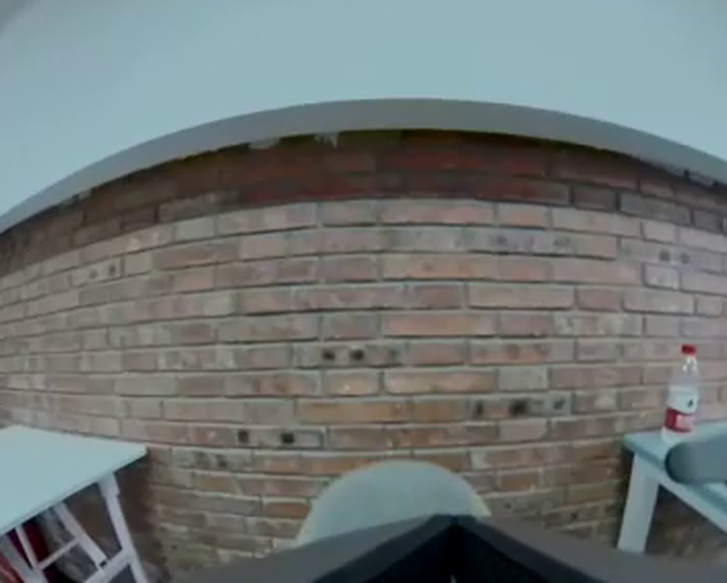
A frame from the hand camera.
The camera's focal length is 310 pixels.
measured depth of the spot at (552, 94) ... 498mm.
depth of the spot at (525, 195) ... 619mm.
the spot at (713, 294) z-depth ... 505mm.
